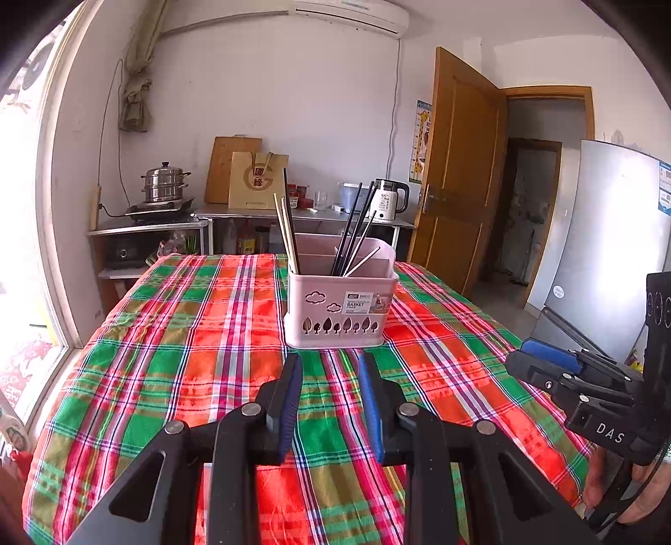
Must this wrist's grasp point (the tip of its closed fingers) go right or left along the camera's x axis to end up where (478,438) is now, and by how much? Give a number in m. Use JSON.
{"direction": "right", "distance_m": 0.045}

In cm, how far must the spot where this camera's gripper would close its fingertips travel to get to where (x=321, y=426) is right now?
15.0

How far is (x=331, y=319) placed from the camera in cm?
34.7

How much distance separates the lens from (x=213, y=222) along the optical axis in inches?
45.13

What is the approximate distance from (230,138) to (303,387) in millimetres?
1589

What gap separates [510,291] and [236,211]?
3.318m

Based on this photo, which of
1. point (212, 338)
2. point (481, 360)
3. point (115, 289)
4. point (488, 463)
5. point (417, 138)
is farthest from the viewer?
point (417, 138)

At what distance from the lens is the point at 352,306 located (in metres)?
0.343

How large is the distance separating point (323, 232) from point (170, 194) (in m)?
1.021

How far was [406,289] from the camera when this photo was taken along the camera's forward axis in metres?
0.589

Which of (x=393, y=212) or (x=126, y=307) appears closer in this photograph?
(x=126, y=307)

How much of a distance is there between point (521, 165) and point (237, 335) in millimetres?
3907

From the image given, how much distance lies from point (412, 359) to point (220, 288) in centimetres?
37.4

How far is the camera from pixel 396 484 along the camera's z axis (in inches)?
7.20

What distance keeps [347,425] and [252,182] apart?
132.1 centimetres

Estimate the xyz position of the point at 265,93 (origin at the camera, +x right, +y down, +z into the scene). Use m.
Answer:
(-0.430, -1.278, 1.241)

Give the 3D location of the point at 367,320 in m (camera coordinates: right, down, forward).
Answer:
(0.050, 0.039, 0.364)

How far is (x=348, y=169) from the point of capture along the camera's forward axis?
160.4cm

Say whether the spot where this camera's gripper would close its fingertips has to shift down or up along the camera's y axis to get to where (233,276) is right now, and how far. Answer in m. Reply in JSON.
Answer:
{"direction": "up", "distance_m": 0.073}

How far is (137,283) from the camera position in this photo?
0.444 metres

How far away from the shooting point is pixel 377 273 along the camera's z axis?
0.376 meters

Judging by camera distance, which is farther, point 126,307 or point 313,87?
point 313,87

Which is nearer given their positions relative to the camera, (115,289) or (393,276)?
(393,276)

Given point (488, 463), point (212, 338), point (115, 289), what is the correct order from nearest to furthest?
point (488, 463), point (212, 338), point (115, 289)

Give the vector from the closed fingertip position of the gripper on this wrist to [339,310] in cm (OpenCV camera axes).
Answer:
(1.0, -1.2, 21.2)

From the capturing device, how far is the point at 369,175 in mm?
1659

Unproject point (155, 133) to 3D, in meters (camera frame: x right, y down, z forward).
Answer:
(-1.140, -1.031, 1.122)
